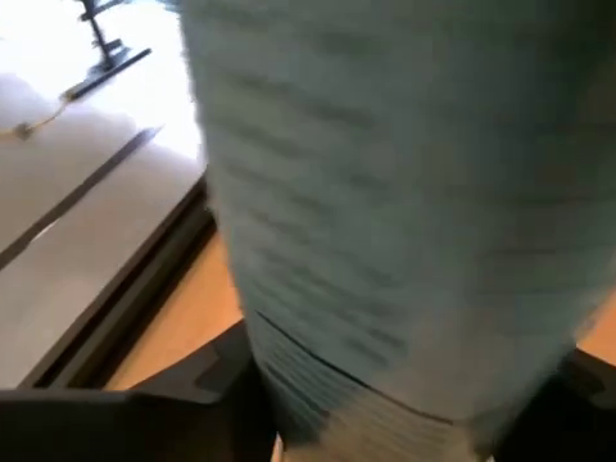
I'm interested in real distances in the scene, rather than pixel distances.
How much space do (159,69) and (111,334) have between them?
2690 millimetres

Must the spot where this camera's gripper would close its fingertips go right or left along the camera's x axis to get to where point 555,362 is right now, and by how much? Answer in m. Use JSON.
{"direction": "right", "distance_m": 0.020}

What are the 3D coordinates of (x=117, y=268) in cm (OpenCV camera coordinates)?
(-9.5, 1.9, 21.3)

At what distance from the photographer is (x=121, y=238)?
1551 millimetres

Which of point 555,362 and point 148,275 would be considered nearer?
point 555,362

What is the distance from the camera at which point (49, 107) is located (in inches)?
89.96

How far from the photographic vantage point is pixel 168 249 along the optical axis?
0.748ft

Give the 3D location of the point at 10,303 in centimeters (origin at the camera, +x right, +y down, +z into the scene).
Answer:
(-93.9, 23.0, 136.4)

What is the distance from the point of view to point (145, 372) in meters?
0.187

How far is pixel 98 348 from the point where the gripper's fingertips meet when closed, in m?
0.138

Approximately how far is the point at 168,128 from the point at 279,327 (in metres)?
2.171

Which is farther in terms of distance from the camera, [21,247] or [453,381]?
[21,247]

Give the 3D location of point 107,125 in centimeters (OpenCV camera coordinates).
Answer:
(-99.5, -52.7, 212.7)

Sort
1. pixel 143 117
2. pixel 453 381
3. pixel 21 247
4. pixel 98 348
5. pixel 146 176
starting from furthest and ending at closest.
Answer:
1. pixel 143 117
2. pixel 146 176
3. pixel 21 247
4. pixel 98 348
5. pixel 453 381

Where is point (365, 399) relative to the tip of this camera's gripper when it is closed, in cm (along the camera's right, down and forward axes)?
(-0.8, 0.5, -4.6)

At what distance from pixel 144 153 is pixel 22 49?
5.717ft

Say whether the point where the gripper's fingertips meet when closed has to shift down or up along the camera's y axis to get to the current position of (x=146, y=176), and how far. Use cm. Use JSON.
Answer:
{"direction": "up", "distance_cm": 25.1}

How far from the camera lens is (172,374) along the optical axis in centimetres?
6.4

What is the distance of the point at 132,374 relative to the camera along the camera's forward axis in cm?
18.7

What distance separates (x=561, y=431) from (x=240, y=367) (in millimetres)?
50

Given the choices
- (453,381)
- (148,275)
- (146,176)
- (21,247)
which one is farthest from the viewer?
(146,176)

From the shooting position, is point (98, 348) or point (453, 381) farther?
point (98, 348)

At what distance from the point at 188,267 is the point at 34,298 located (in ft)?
4.650

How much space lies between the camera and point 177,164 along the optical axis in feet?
6.083

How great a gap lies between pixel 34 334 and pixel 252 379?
1.478 metres

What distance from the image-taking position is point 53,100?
2.344 metres

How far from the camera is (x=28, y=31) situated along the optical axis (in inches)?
122.27
